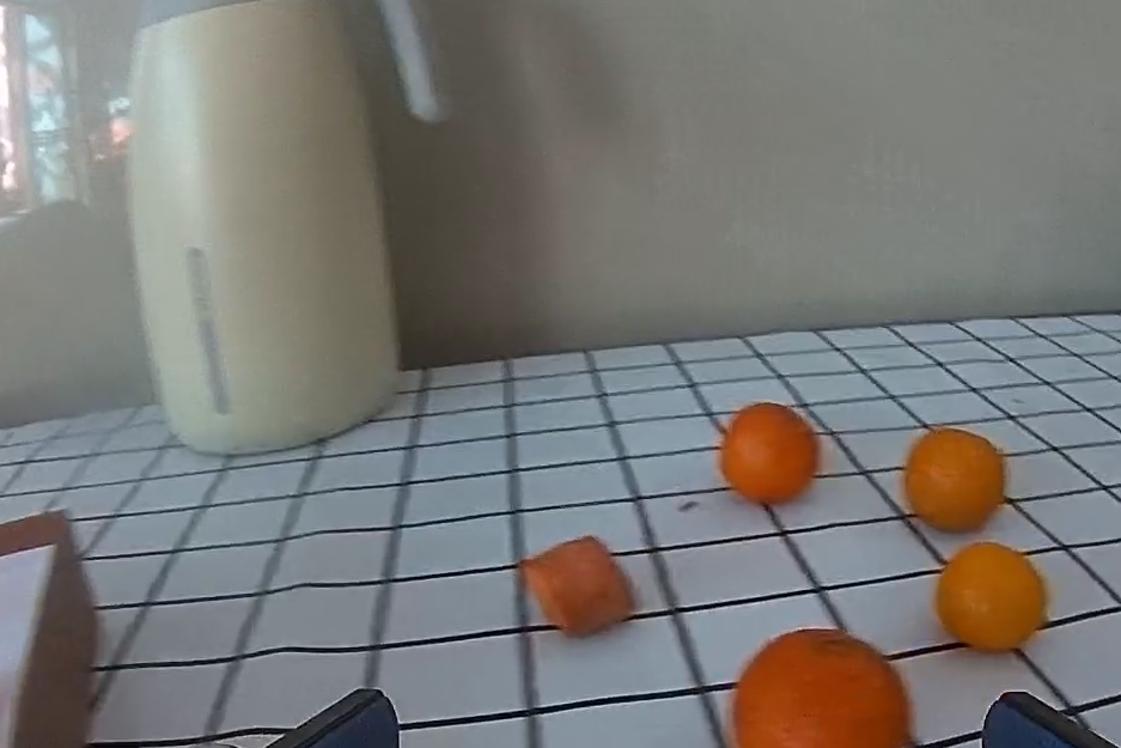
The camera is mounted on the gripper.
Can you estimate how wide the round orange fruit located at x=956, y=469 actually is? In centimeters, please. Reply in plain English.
Close to 3.8 centimeters.
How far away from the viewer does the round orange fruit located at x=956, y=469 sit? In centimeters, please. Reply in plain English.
Somewhere near 31.0 centimeters.
